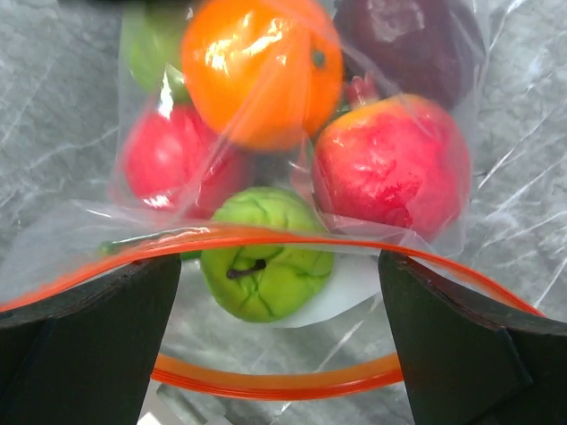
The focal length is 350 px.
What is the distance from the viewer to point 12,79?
0.29 m

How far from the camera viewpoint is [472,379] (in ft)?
0.24

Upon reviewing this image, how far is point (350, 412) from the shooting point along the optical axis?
0.24 metres

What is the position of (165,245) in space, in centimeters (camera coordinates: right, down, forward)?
(-4.4, 1.2, 13.1)

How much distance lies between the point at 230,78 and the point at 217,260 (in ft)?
0.26

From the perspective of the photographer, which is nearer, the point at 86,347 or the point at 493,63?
the point at 86,347

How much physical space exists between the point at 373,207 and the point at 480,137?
0.402 feet

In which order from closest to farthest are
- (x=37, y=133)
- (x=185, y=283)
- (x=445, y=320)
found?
(x=445, y=320) < (x=185, y=283) < (x=37, y=133)

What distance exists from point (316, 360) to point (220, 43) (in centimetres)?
20.6

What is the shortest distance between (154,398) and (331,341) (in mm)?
117

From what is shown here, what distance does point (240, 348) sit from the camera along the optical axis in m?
0.26

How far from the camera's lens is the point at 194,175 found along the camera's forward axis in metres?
0.19

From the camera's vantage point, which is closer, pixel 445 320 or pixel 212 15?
pixel 445 320

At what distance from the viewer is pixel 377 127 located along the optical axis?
0.524 feet

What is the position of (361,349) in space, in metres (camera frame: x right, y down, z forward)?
(0.053, 0.094, 0.239)

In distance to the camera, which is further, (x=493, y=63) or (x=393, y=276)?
(x=493, y=63)

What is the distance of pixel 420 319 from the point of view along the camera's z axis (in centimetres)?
10.2

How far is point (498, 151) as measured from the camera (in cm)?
22.6

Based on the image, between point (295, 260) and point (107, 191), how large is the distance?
0.639ft

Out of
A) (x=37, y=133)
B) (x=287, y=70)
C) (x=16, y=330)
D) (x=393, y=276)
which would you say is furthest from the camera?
(x=37, y=133)

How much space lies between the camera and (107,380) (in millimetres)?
93

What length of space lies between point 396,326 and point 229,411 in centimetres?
18.4

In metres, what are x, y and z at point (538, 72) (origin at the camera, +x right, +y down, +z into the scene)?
(0.166, -0.091, 0.223)
